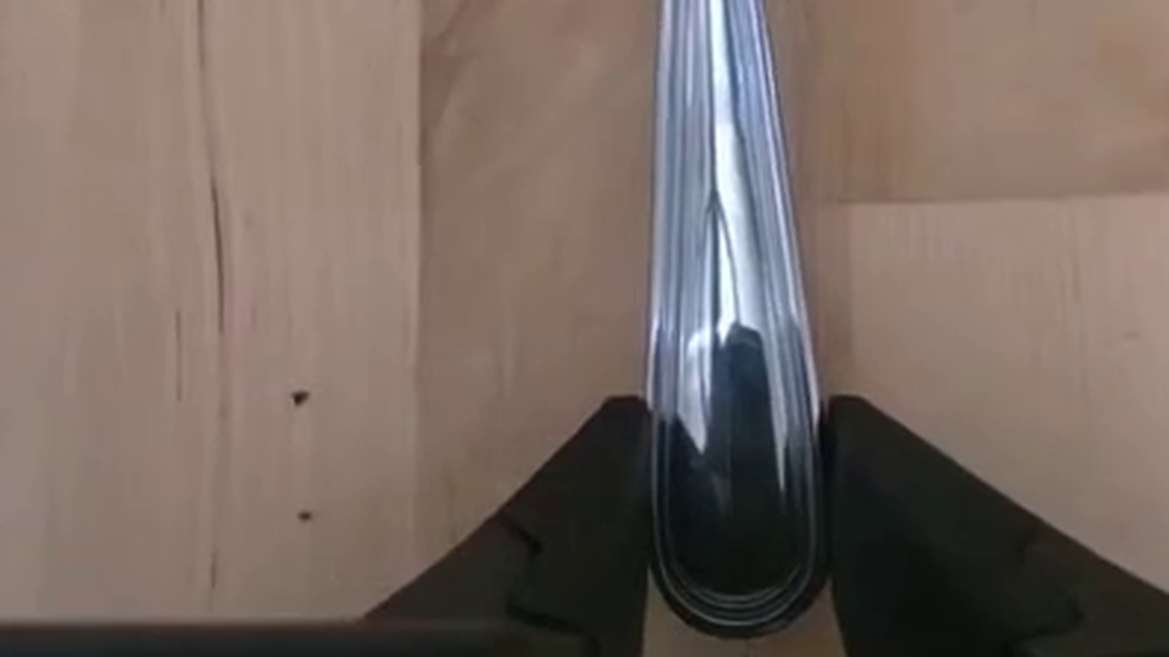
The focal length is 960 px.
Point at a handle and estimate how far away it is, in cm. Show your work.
Location: (734, 393)
Edges: (653, 188), (789, 184)
Size in pixels = sqrt((789 - 653)^2 + (188 - 184)^2) = 136 px
True size: about 1.4 cm
Depth = focal length * true size / size in pixels = 960 * 1.4 / 136 = 9.9 cm
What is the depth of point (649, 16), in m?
0.106
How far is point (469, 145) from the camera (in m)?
0.106
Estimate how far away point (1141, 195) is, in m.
0.101
